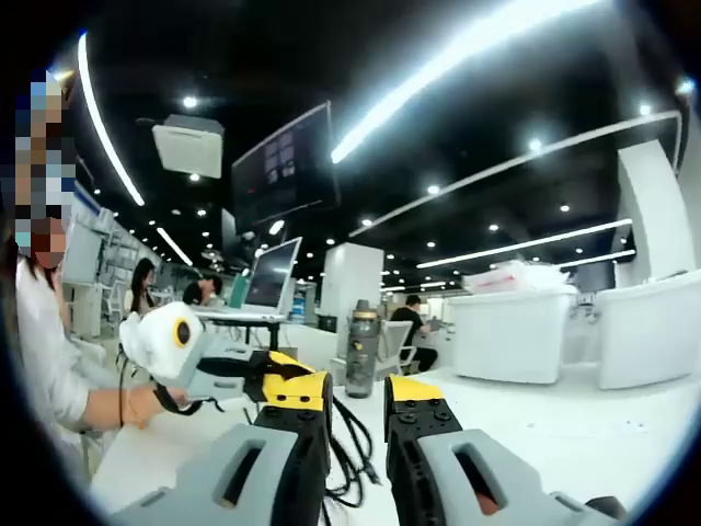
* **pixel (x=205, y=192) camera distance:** 10.8 feet
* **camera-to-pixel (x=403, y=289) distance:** 19.1 feet
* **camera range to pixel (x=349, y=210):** 14.4 feet
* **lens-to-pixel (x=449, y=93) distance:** 5.8 feet
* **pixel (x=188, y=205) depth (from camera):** 12.0 feet
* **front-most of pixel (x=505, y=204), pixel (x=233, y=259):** pixel (x=233, y=259)
